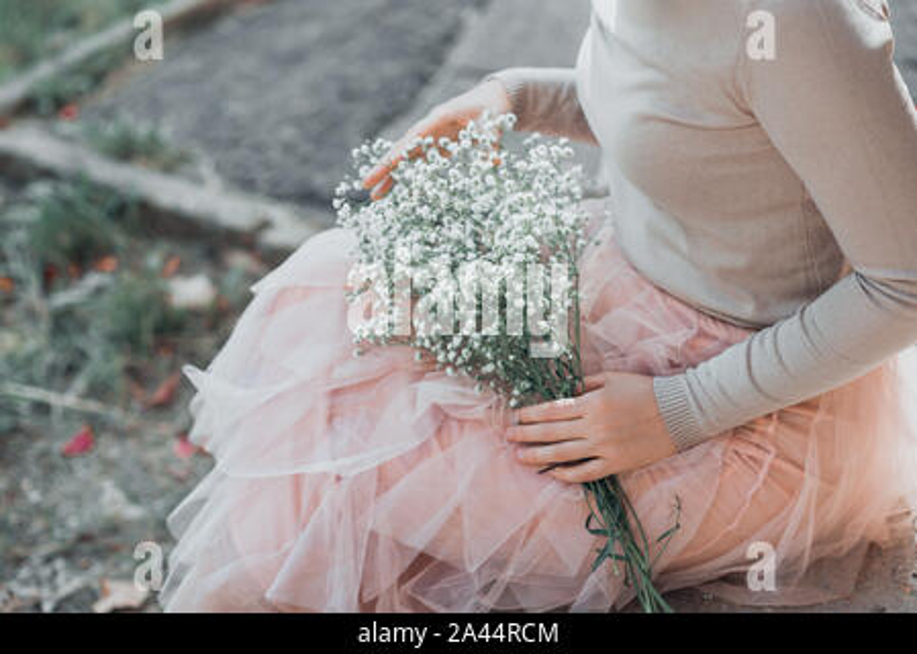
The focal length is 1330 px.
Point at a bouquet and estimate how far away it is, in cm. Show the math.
Pixel: (487, 287)
Edges: (413, 144), (658, 610)
Span in the image = sqrt((658 - 413)**2 + (610 - 144)**2) = 526 px
Real span ~ 51.0 cm
Depth = focal length * real span / span in the image = 1330 * 51.0 / 526 = 129.0 cm
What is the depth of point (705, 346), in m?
1.352
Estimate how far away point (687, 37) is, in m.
1.209
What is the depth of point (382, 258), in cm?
129.7
